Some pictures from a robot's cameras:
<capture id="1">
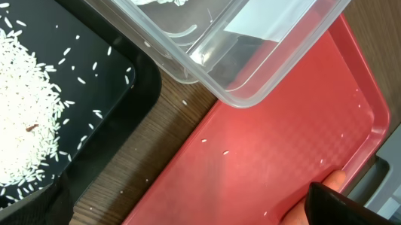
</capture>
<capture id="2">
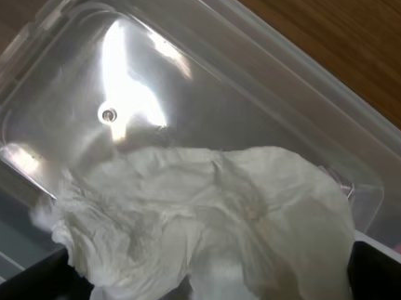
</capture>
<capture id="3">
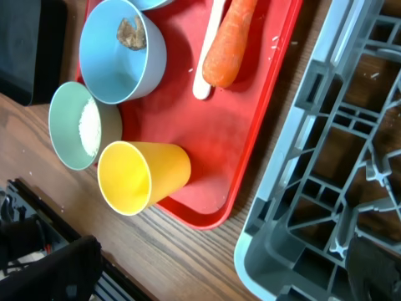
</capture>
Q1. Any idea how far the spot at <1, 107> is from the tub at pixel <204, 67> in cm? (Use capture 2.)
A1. I'd say 17.1 cm.

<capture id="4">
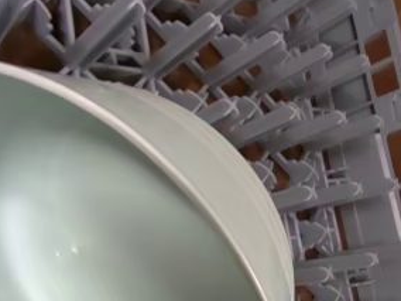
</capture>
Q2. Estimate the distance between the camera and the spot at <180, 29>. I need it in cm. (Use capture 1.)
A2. Roughly 20.7 cm.

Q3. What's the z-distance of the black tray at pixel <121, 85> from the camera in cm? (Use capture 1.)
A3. About 20.3 cm.

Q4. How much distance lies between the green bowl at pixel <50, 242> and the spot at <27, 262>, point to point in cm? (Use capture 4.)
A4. Just about 0.9 cm.

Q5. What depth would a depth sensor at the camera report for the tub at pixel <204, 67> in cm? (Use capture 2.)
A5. Maybe 26.0 cm.

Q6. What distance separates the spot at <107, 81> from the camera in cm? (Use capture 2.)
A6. Its depth is about 26.0 cm.

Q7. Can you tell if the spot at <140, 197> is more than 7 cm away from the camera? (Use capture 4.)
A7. yes

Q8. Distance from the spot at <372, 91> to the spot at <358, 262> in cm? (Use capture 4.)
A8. That's roughly 16.0 cm.

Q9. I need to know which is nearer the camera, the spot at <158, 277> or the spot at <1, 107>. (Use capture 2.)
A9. The spot at <158, 277> is nearer the lens.

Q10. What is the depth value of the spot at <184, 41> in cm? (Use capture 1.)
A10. 21.2 cm.

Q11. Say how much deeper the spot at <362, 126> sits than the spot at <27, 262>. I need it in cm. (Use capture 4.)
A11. It's 24.8 cm deeper.

